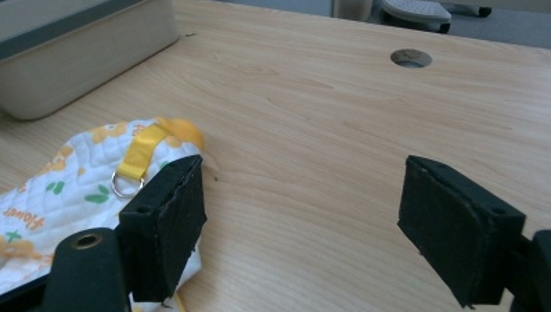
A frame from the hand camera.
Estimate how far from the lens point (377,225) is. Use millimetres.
215
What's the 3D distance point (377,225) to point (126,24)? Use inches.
14.7
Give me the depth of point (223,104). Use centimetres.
33.3
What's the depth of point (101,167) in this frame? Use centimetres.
20.9
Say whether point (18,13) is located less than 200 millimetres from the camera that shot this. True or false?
False.
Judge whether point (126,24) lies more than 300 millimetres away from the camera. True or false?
True.
